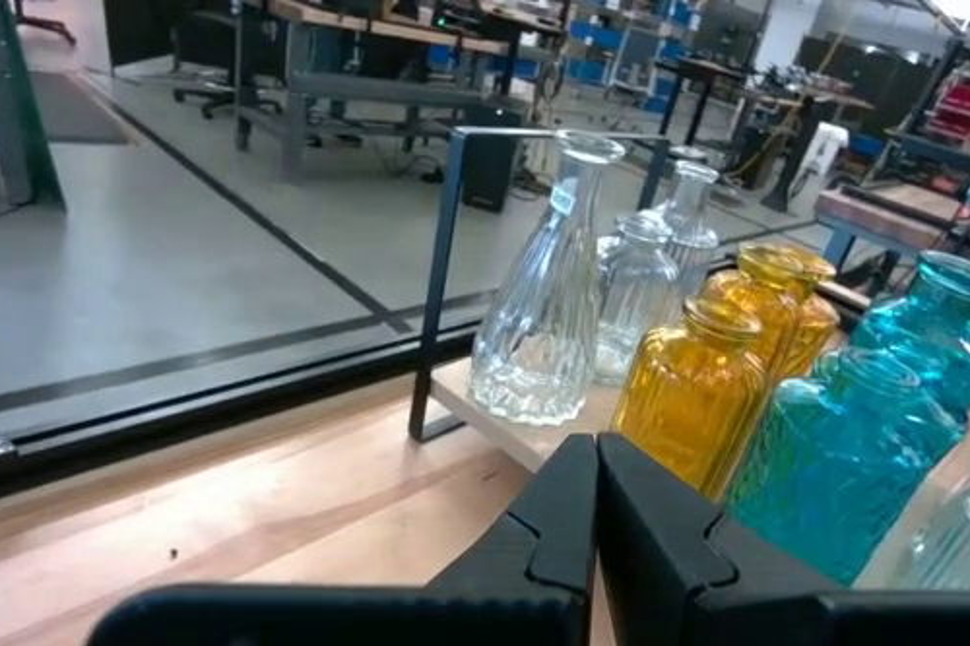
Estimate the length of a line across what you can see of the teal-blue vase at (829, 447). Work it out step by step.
Real size: about 6.1 cm
Opposite edges: (772, 405), (905, 505)
Apparent size = sqrt((905 - 772)^2 + (505 - 405)^2) = 166 px
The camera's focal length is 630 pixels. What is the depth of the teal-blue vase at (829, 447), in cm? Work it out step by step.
Distance from the camera = focal length * real size / apparent size = 630 * 6.1 / 166 = 23.2 cm
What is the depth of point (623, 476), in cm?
8.6
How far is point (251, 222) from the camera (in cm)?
269.8
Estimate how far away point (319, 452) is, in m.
0.347
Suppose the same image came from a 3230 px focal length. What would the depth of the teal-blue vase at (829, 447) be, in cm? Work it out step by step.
Distance from the camera = focal length * real size / apparent size = 3230 * 6.1 / 166 = 118.7 cm
